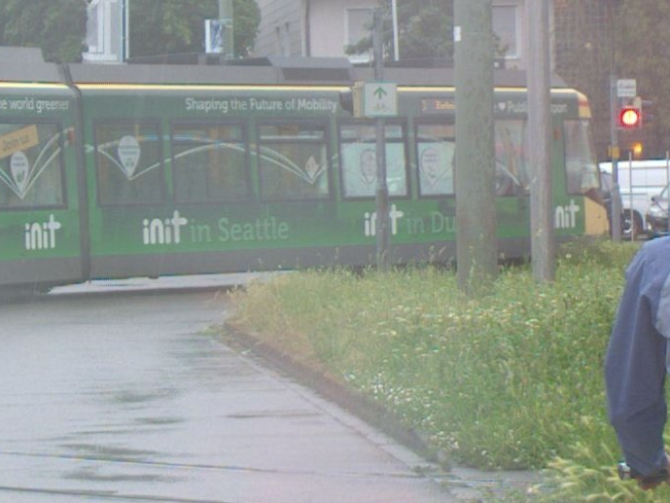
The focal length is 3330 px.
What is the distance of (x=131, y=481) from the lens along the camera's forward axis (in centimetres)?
1652

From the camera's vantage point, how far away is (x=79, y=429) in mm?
20382

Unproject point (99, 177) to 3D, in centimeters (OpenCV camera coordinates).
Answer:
(-329, -102, 4649)

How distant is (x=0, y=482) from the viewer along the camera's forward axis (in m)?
16.8

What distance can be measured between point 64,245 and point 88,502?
30029mm

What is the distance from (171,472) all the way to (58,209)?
92.5 feet

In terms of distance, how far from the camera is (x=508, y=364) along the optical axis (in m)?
19.8

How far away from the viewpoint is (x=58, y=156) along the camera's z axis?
45420mm

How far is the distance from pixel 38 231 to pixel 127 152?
2524mm

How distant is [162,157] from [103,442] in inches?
1107

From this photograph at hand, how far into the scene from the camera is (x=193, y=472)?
1726cm

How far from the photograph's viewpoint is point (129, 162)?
46852 millimetres

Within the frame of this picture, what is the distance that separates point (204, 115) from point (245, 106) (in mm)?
966

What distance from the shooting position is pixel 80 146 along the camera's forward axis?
45.9 meters

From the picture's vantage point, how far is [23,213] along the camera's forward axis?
44511mm

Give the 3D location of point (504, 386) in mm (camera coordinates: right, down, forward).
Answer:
(927, 736, 18381)

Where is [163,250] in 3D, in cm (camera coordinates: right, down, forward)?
(-243, -1, 4722)
